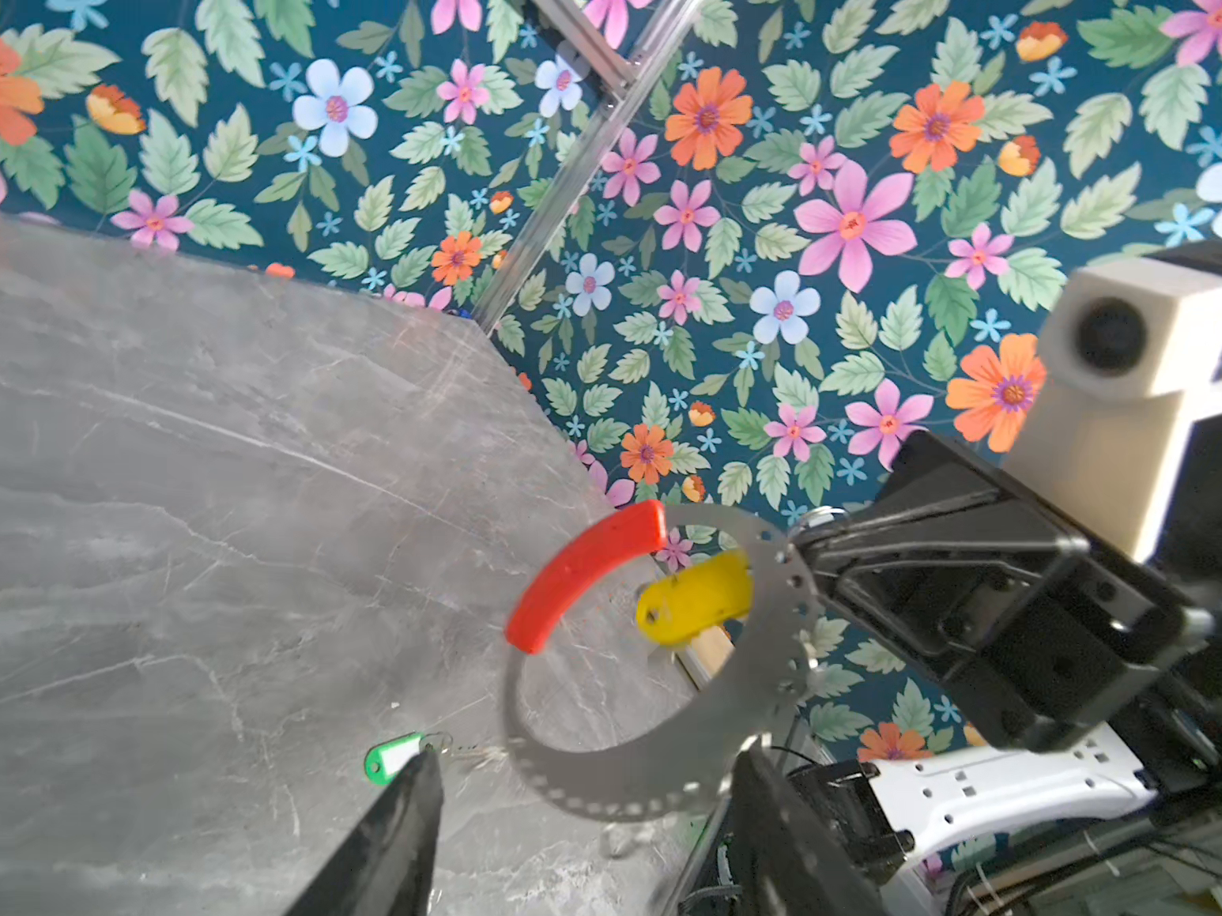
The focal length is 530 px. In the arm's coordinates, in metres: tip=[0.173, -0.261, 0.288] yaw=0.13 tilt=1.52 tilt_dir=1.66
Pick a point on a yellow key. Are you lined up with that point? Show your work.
Yellow key: at (725, 584)
Going straight down, the gripper lands: below the picture
Offset right in the picture ~ 0.050 m
Offset up in the picture ~ 0.077 m
Picture right, in the arm's axes = (cos(yaw), sin(yaw)) = (cos(0.13), sin(0.13)) = (0.992, 0.130)
Picture up, in the arm's axes = (-sin(yaw), cos(yaw)) = (-0.130, 0.992)
Move = offset right * picture right + offset up * picture up = 0.050 * (0.992, 0.130) + 0.077 * (-0.130, 0.992) = (0.040, 0.083) m
Goal = tip + move = (0.173, -0.261) + (0.040, 0.083) = (0.213, -0.178) m
Distance to move = sqrt(0.040**2 + 0.083**2) = 0.092 m
Lined up (within 0.02 m)? 0.092 >= 0.02, so no
